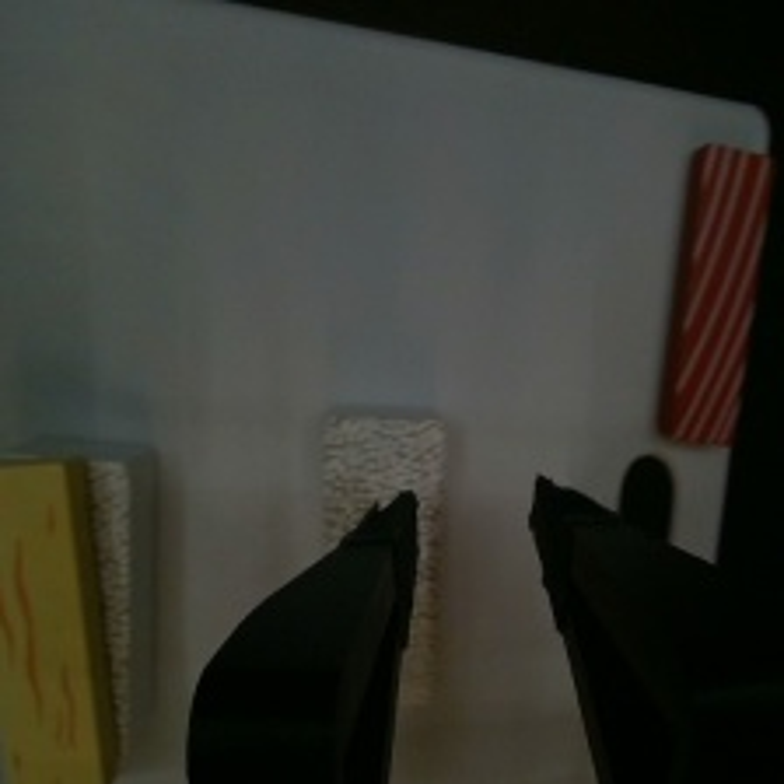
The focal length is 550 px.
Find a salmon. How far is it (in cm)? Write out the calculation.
Location: (719, 292)
Edges: (673, 290), (753, 301)
Span in pixels = √((753 - 673)² + (301 - 290)²) = 81 px
Actual span ≈ 3.1 cm
Distance = focal length × actual span / span in pixels = 550 × 3.1 / 81 = 21.0 cm
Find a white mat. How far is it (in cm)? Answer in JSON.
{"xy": [351, 211], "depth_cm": 18.9}
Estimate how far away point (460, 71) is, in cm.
18.9
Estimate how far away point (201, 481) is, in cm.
19.3
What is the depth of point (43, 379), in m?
0.18
